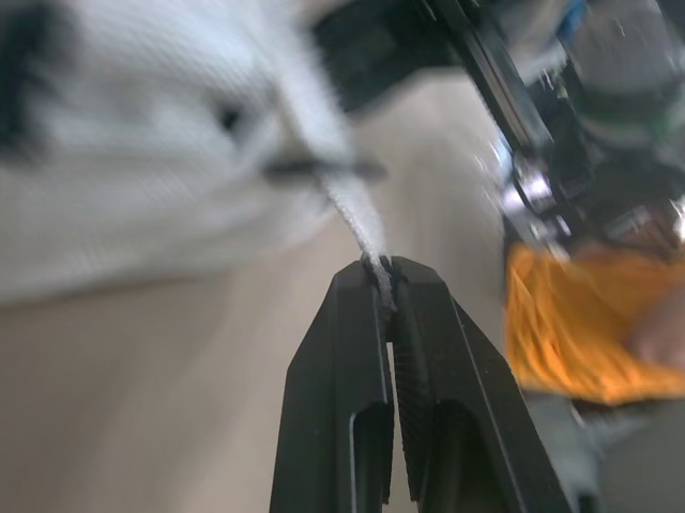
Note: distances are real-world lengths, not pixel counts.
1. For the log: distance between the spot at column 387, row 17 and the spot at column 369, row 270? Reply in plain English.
Somewhere around 8.6 centimetres.
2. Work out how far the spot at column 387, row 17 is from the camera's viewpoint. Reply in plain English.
Estimated at 12.6 centimetres.
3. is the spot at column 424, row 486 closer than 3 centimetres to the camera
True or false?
false
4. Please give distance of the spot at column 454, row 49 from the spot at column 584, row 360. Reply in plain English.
That's roughly 95.6 centimetres.
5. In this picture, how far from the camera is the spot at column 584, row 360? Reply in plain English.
Estimated at 89.8 centimetres.
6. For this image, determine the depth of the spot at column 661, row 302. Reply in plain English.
Looks like 86.7 centimetres.
